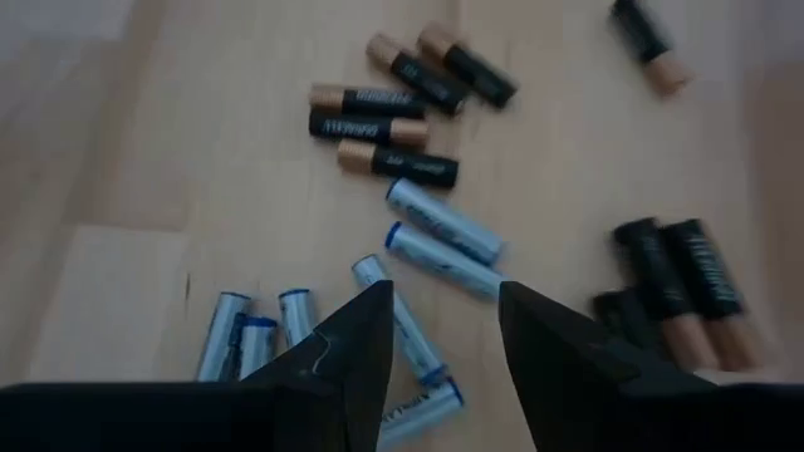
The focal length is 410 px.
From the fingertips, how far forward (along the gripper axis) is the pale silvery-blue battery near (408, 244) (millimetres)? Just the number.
29
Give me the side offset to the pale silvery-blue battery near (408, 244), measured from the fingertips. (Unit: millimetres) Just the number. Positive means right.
-9
